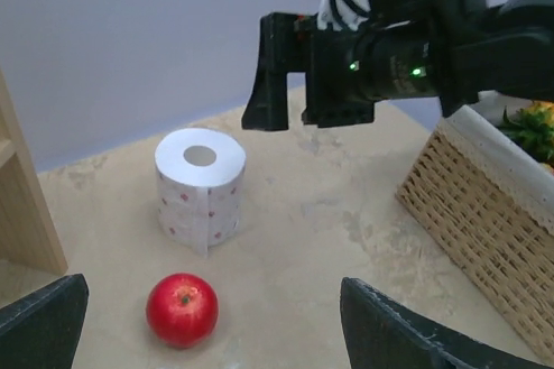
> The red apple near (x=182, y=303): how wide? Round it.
Roughly 0.07 m.
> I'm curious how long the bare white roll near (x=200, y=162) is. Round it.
Roughly 0.15 m.
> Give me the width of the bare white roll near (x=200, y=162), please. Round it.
Roughly 0.10 m.
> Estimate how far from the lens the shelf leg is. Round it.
Roughly 0.47 m.
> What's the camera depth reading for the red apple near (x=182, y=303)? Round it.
Roughly 0.44 m.
